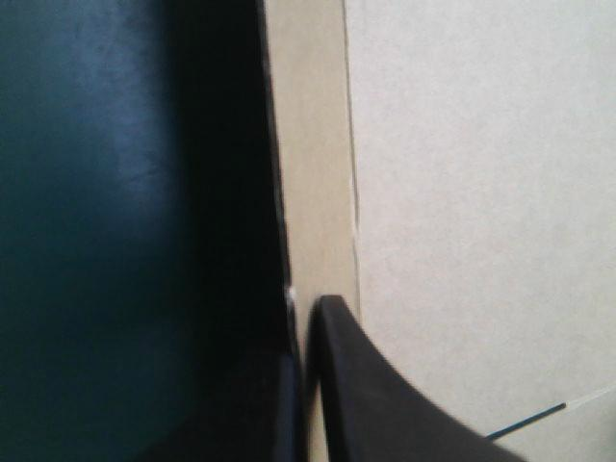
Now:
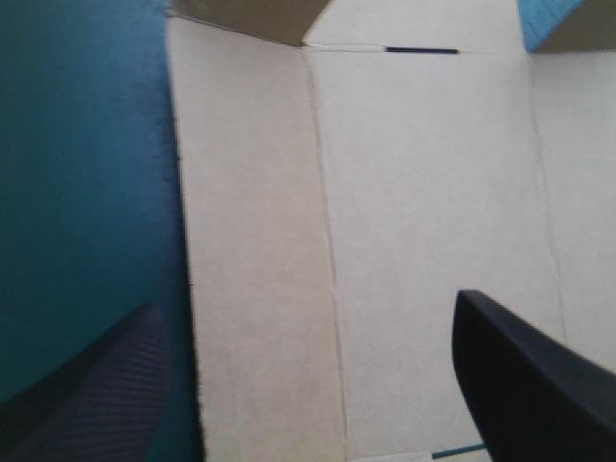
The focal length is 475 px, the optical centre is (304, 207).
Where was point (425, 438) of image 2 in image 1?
[484, 360]
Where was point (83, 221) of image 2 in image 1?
out of view
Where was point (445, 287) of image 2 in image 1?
[549, 152]
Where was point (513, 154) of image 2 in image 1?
out of view
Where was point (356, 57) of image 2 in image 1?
out of view
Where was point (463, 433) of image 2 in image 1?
[528, 357]
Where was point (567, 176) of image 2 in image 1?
out of view
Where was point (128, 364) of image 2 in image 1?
on the gripper
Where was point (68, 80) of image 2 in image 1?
out of view
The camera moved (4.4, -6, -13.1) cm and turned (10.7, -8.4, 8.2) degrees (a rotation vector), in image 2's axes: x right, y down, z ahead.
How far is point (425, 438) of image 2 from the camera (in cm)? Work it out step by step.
In image 1: (484, 360)
Lens distortion: small
Corrected for the turn = (484, 360) rotated by (-10.7, 8.4, -8.2) degrees = (619, 444)
Shift in x = 619 - 425 = 194 px
Pixels from centre = 619 - 304 = 315 px
Depth = (focal length × move right - pixels from centre × move ahead) / shift = (475 × 4.4 - 315 × (-13.1)) / 194 = (2090 - (-4126.5)) / 194 = 6216.5 / 194 = 32.0 cm
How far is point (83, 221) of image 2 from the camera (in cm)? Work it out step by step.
In image 1: out of view, so can't triangulate
Depth by eye ≈ 28.0 cm
